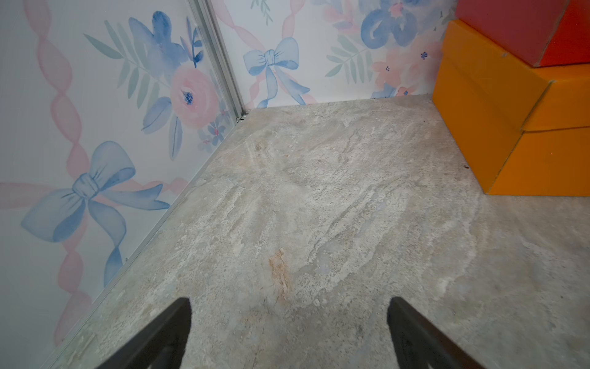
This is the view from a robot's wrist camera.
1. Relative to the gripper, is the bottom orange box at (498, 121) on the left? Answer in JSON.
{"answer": false}
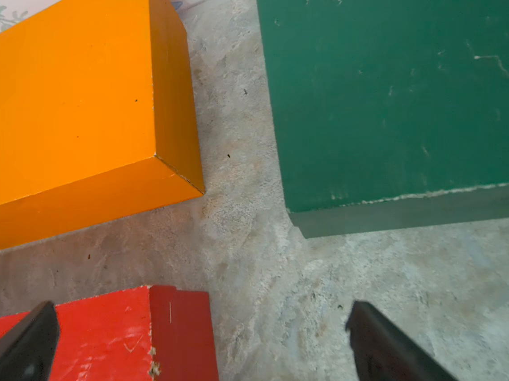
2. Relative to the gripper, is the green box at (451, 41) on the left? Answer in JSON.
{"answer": false}
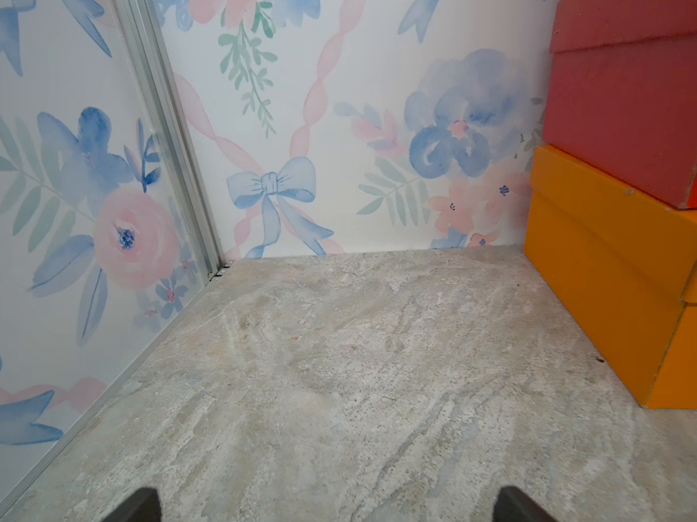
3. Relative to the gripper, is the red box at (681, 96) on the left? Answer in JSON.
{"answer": false}
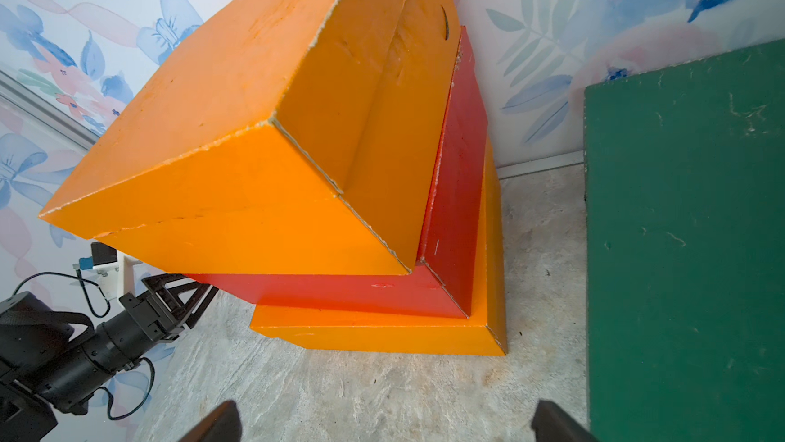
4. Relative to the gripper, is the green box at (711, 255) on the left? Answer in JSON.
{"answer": false}
